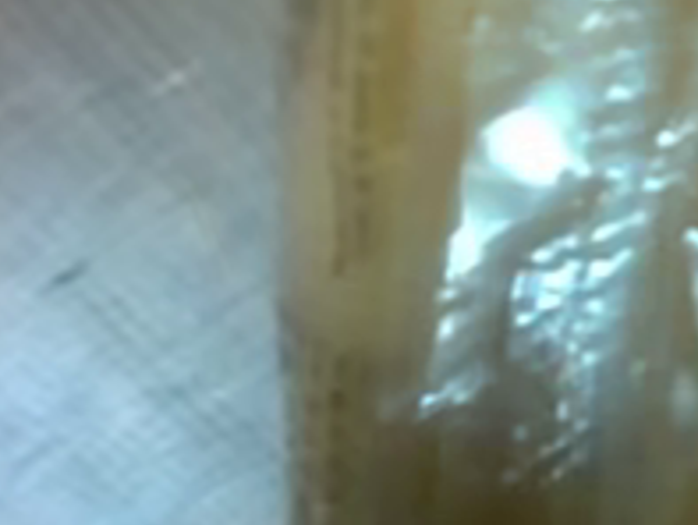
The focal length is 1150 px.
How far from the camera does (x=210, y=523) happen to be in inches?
4.78

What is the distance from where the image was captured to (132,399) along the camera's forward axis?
12.0cm

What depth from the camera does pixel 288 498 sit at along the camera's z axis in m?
0.12

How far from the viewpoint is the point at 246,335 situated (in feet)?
0.38

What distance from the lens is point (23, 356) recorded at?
0.12 m

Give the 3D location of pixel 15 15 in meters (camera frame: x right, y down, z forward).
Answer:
(-0.028, -0.022, 0.111)

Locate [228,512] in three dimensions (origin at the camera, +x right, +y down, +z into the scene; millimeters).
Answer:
(-11, 25, 120)

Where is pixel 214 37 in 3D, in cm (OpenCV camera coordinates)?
(-1.1, -2.0, 10.8)

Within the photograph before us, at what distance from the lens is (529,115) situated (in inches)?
2.74

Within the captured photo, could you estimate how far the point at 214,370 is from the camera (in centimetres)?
11.7

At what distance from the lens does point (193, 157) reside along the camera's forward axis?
111mm

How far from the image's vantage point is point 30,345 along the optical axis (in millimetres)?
120
